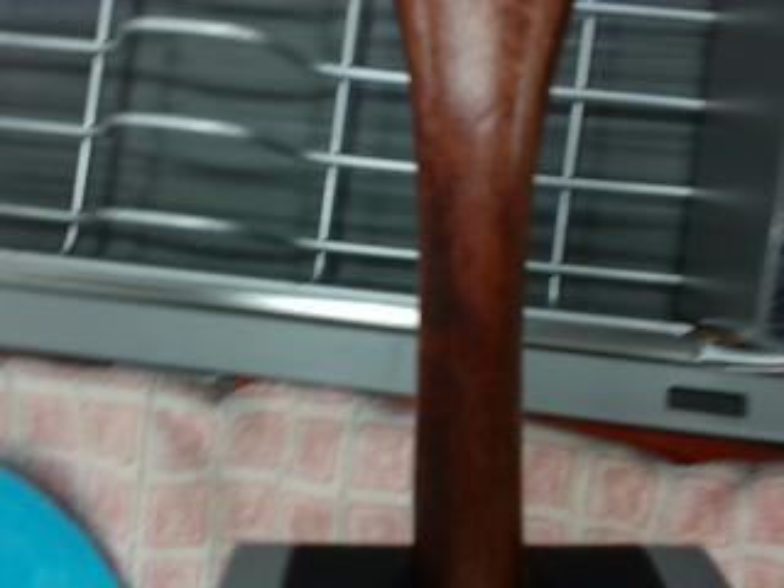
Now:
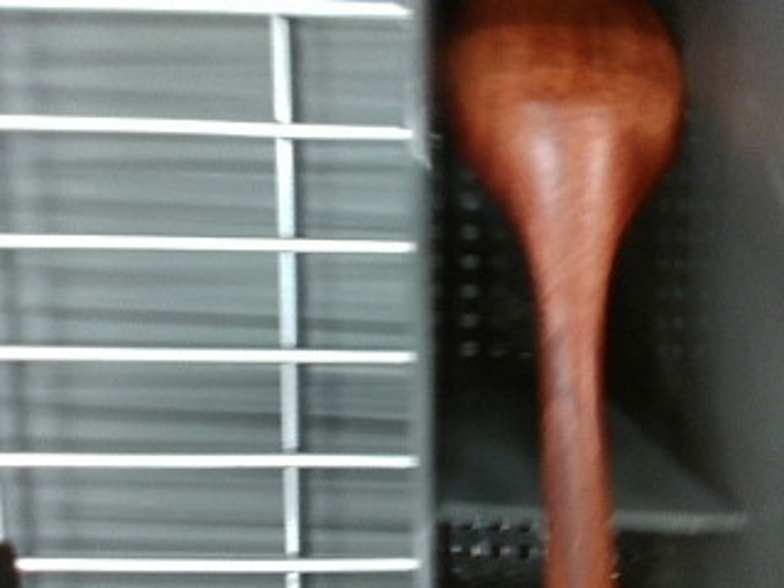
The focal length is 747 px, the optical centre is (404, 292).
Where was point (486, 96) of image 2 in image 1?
out of view
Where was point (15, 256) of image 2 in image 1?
out of view
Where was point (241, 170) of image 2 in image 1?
out of view
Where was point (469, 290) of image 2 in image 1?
out of view
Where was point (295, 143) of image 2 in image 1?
out of view
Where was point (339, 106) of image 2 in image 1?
out of view
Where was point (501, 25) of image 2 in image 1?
out of view
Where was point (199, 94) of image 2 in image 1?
out of view
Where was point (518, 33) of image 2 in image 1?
out of view
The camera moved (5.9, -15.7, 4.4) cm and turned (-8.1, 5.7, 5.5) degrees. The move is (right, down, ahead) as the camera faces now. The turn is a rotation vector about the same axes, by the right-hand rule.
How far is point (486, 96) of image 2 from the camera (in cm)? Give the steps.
In image 1: out of view, so can't triangulate
Estimated depth ≈ 12.2 cm
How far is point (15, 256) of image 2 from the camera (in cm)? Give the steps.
In image 1: out of view, so can't triangulate
Estimated depth ≈ 21.9 cm
